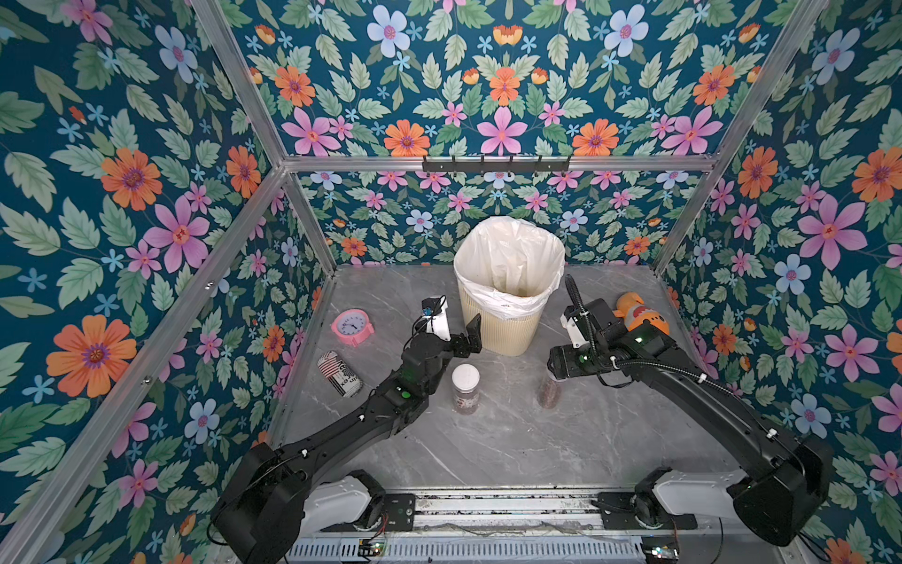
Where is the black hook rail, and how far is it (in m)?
(454, 166), 0.938 m
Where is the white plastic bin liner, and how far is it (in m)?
(514, 266), 0.987 m
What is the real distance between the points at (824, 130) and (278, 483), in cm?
112.8
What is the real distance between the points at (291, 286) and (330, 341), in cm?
20.3
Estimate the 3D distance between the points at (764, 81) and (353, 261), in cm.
124.7
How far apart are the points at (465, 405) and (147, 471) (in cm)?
59.1
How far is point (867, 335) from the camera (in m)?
0.610
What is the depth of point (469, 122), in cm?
87.7
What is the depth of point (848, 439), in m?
0.641
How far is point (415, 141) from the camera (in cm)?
90.9
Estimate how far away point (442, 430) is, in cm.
87.0
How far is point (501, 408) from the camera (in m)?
0.905
